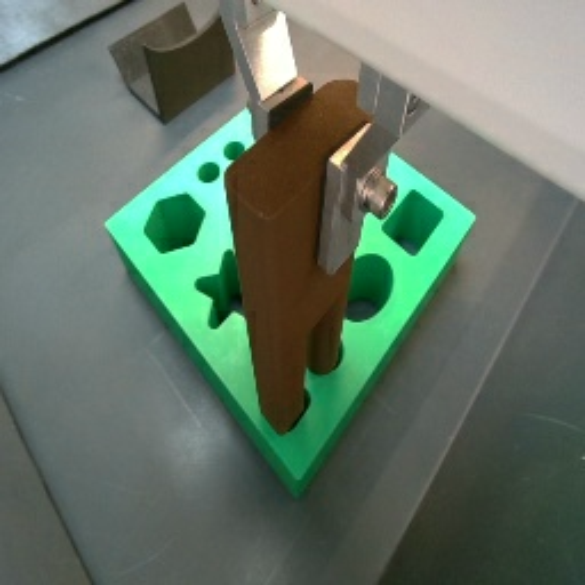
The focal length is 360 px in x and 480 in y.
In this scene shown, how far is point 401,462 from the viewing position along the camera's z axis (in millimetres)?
273

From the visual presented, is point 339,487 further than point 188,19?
No

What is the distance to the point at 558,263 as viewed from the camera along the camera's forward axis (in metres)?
0.33

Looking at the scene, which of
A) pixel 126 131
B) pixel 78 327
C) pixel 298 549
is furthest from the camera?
pixel 126 131

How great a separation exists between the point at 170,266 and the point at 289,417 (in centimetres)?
14.0

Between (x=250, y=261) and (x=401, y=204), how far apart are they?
0.757 feet

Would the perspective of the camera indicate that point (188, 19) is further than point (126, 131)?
Yes

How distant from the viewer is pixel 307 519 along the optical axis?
256mm

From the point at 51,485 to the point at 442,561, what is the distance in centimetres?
27.4

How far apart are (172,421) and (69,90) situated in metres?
0.39

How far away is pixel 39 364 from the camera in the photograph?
0.31m

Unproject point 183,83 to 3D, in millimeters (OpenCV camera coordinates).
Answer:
(-124, -194, 435)

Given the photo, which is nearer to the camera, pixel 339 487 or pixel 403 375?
pixel 339 487

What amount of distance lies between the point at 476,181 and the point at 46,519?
1.516ft

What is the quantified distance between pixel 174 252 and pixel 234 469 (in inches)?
5.44

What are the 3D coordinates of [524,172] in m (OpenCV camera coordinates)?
(0.274, -0.106, 0.407)

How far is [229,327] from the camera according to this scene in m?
0.27

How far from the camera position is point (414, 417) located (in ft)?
0.94

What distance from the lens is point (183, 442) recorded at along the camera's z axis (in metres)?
0.28

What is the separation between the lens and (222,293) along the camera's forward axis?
0.30 meters

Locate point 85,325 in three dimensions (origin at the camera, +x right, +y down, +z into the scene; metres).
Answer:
(-0.182, 0.021, 0.323)

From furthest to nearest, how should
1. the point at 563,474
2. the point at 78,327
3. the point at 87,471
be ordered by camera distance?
1. the point at 78,327
2. the point at 87,471
3. the point at 563,474

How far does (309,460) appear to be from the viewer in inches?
8.89
